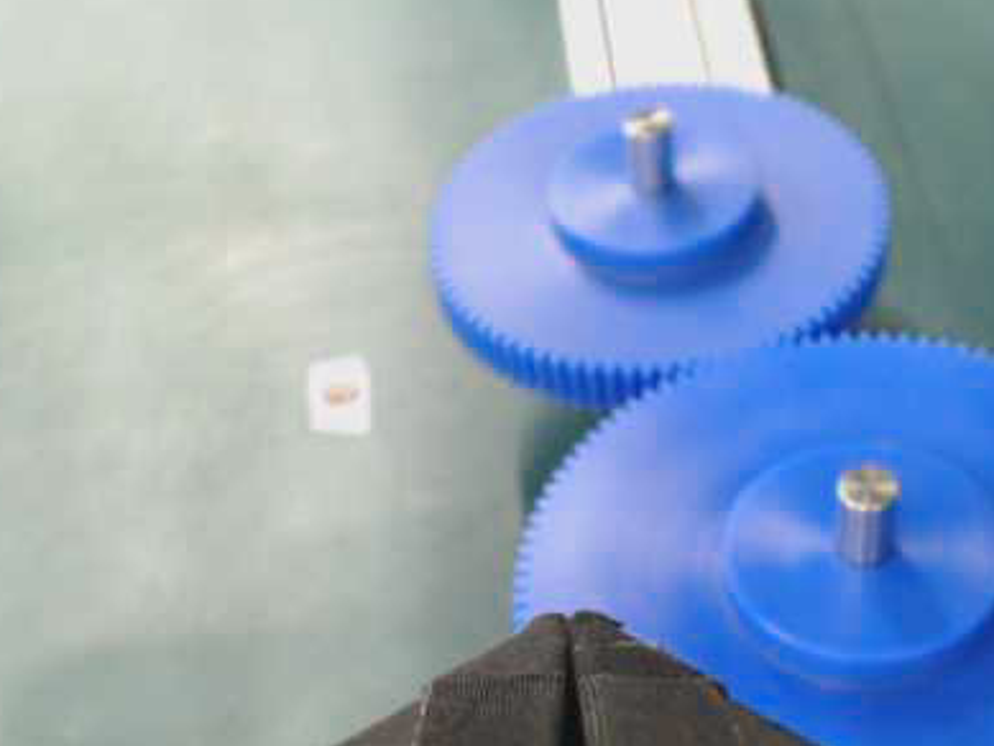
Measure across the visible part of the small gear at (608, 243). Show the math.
True size ≈ 12.2 cm
Endpoints: (443, 299), (869, 157)
Apparent size = √((869 - 443)² + (299 - 157)²) = 449 px
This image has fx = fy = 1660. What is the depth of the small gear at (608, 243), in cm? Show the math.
Distance from the camera = focal length × true size / apparent size = 1660 × 12.2 / 449 = 45.1 cm
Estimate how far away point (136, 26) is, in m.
0.620
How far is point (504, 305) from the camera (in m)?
0.427
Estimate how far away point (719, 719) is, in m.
0.121
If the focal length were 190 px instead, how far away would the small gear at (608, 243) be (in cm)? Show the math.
Distance from the camera = focal length × true size / apparent size = 190 × 12.2 / 449 = 5.2 cm
